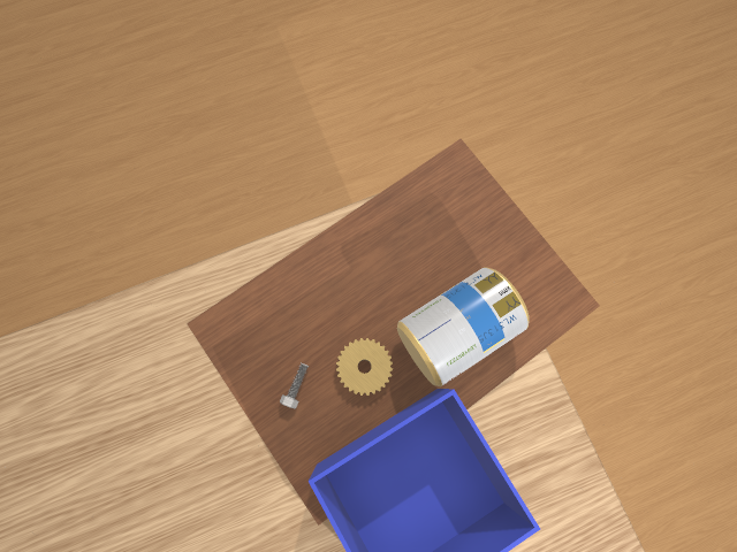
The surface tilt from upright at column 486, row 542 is 0 degrees.
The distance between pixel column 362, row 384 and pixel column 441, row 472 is 4.6 inches.
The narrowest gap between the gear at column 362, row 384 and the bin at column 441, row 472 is 1.1 inches.
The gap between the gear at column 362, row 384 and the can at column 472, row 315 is 0.7 inches.
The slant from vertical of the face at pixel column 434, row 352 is 80 degrees.
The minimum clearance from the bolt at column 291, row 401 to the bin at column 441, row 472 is 2.3 inches.
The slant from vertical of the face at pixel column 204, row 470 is 90 degrees.
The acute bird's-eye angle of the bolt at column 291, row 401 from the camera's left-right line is 68 degrees.
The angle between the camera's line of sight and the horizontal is 77 degrees.
